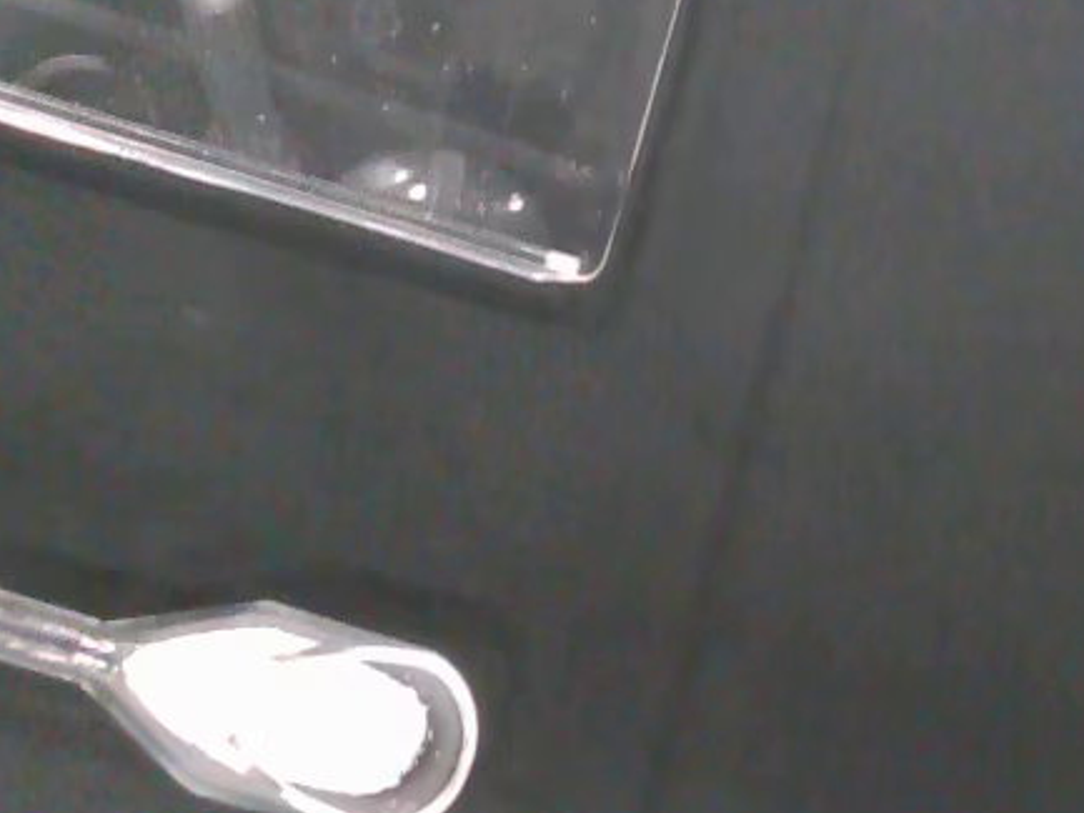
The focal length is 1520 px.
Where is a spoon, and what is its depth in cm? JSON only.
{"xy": [284, 724], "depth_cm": 28.1}
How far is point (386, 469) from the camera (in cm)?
31.0
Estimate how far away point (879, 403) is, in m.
0.340
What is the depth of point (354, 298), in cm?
31.6
